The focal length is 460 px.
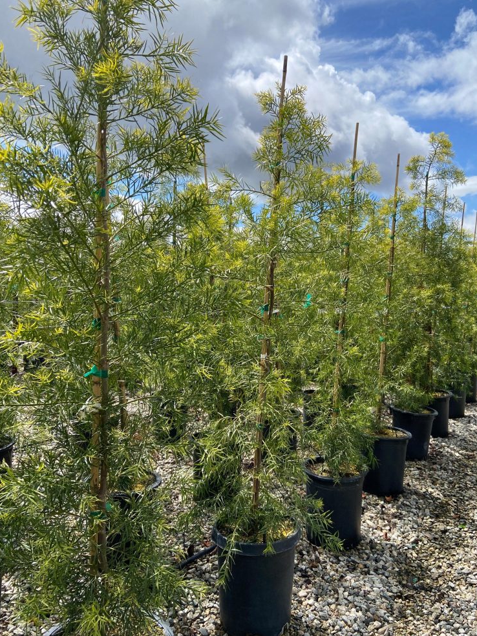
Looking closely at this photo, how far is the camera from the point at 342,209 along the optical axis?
3.24 meters

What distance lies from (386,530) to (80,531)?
274cm

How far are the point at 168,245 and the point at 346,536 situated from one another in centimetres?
260

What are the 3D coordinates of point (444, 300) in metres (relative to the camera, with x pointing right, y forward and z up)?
(2.36, 5.25, 0.20)

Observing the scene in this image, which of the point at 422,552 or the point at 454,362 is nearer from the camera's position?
the point at 422,552

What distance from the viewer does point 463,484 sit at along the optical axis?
14.5 feet

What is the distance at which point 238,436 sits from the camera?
2.33 metres

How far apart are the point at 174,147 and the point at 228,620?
2.33 meters

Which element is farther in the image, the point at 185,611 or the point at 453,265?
the point at 453,265

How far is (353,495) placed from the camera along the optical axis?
10.7 ft

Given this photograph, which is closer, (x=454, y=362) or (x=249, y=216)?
(x=249, y=216)

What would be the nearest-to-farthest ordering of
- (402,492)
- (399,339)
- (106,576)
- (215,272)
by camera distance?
(106,576) → (215,272) → (402,492) → (399,339)

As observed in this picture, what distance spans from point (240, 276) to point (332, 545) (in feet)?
5.61

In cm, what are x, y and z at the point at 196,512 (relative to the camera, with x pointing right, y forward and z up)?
(-22, 240, -102)

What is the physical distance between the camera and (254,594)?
2322 mm

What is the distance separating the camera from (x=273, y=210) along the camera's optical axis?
7.53 feet

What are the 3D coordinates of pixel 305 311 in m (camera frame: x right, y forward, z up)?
(0.44, 3.03, 0.04)

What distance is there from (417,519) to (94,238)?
349 centimetres

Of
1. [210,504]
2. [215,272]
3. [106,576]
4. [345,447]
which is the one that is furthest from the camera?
[345,447]

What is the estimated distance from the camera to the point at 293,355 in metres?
2.93

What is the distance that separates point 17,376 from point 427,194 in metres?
4.59

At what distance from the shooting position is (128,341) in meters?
1.68

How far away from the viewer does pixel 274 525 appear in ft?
7.67
